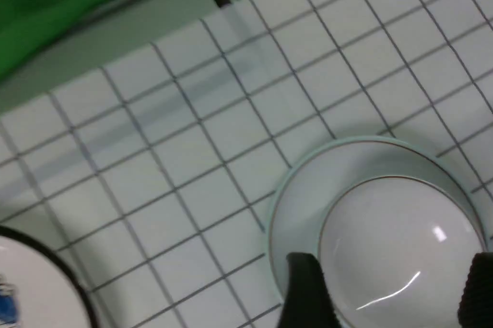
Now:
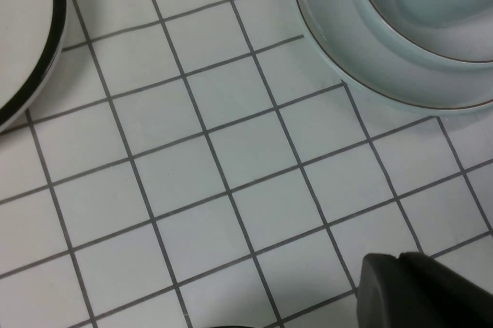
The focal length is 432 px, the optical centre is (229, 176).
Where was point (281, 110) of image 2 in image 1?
out of view
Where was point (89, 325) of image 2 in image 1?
out of view
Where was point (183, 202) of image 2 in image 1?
out of view
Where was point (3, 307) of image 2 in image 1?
out of view
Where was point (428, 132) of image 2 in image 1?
out of view
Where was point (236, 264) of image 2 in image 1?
out of view
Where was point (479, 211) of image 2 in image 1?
out of view
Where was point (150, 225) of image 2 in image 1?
out of view
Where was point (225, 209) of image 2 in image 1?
out of view
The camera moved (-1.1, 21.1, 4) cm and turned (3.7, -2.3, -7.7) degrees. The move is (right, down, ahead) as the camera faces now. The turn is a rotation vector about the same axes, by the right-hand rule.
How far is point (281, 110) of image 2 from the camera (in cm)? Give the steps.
In image 1: out of view, so can't triangulate
Depth by eye ~ 27.3 cm
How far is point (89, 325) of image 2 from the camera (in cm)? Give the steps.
In image 1: out of view, so can't triangulate
Depth by eye ~ 23.6 cm
